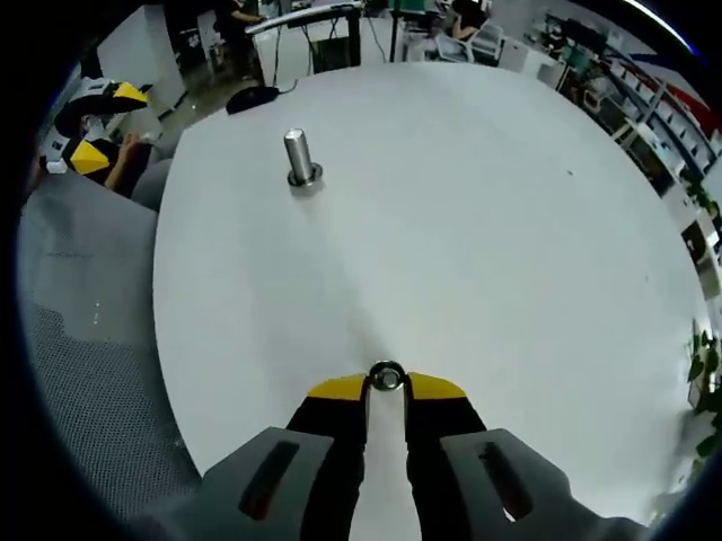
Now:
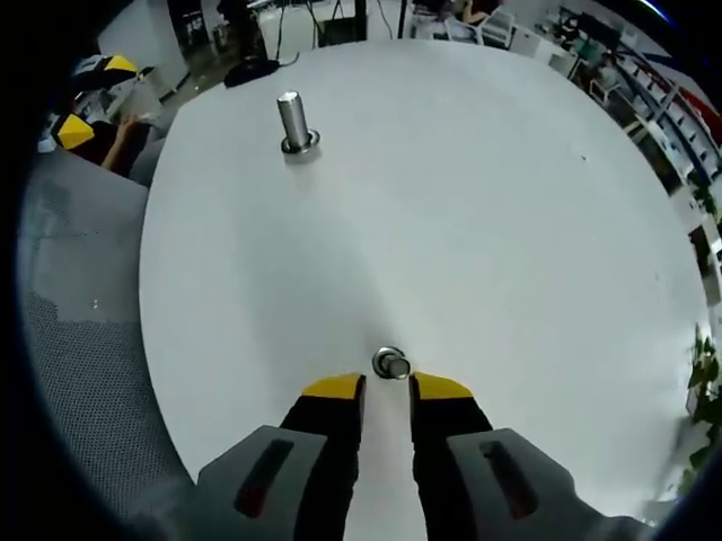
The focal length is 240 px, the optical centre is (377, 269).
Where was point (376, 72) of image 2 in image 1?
[371, 101]
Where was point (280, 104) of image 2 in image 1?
[286, 141]
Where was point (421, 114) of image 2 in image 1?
[413, 144]
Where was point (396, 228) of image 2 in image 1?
[390, 254]
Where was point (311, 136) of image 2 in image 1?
[315, 170]
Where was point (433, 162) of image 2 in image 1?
[423, 192]
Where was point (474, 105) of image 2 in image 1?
[463, 131]
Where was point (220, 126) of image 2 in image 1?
[226, 153]
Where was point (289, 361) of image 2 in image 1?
[299, 370]
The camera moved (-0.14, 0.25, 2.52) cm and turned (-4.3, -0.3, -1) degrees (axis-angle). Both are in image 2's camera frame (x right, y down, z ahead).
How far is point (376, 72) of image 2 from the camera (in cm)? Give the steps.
In image 1: (371, 101)
Lens distortion: too large to triangulate
Estimated depth: about 26.8 cm
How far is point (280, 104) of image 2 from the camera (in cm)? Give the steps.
In image 1: (286, 141)
Lens distortion: too large to triangulate
Estimated depth: about 13.8 cm
